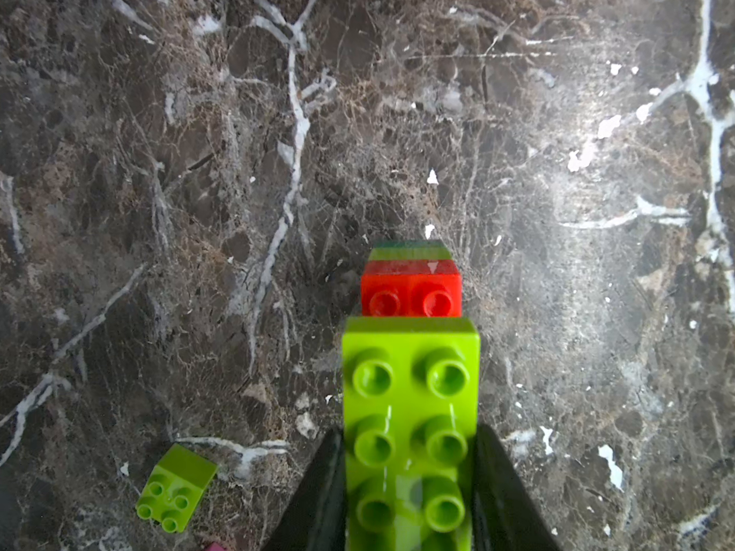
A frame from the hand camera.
### Quick one: is the small lime brick at (176, 488) under 1.7 cm wide?
A. Yes
B. No
B

### Given the small lime brick at (176, 488) and the red brick at (410, 296), return the one closer to the camera.
A. the red brick
B. the small lime brick
A

### What is the Euclidean distance between the red brick at (410, 296) and the small lime brick at (176, 488)?
A. 87.6 cm
B. 20.8 cm
C. 42.7 cm
D. 10.1 cm
B

